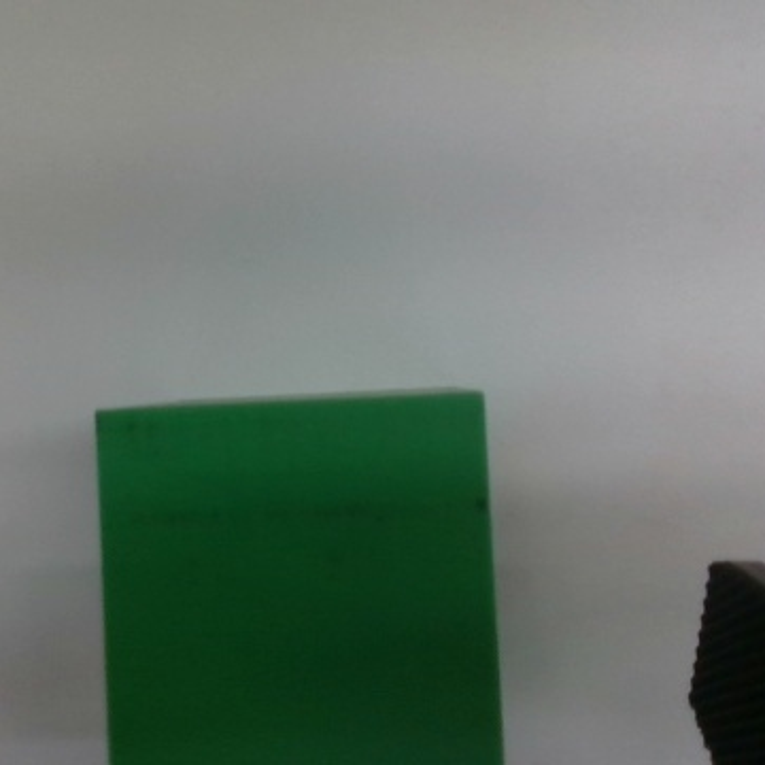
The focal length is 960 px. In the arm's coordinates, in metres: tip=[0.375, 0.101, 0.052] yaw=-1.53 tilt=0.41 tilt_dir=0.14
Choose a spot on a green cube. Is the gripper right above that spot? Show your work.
Green cube: at (294, 572)
Going straight down, the gripper lands at: (349, 646)
Error right in the image: about -0.007 m
Error up in the image: about 0.009 m
Image right, in the arm's axes = (cos(yaw), sin(yaw)) = (cos(-1.53), sin(-1.53)) = (0.041, -0.999)
Image up, in the arm's axes = (-sin(yaw), cos(yaw)) = (0.999, 0.041)
Move = error right * image right + error up * image up = -0.007 * (0.041, -0.999) + 0.009 * (0.999, 0.041) = (0.009, 0.007) m
Goal = tip + move = (0.375, 0.101) + (0.009, 0.007) = (0.384, 0.108) m
Length of the move = sqrt(0.009^2 + 0.007^2) = 0.011 m
Lined up (within 0.02 m)? 0.011 < 0.02, so yes
